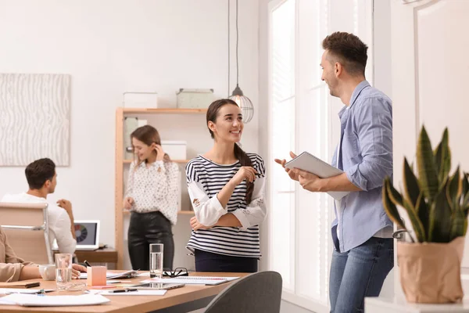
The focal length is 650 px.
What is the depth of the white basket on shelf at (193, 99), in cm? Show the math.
Edges: (176, 98), (214, 98)
True size ≈ 33.5 cm
Size in pixels = 214 - 176 = 38 px
Distance = focal length · true size / size in pixels = 650 · 33.5 / 38 = 573.0 cm
